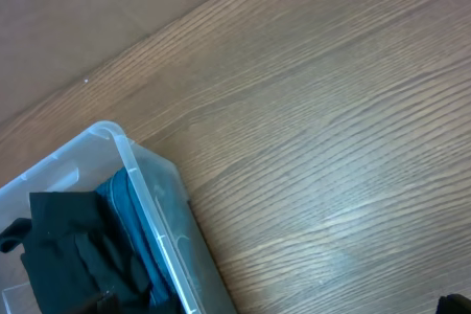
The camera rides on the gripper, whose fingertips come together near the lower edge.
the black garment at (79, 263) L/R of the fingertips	left
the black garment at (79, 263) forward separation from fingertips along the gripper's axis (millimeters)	250
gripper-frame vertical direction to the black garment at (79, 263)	down
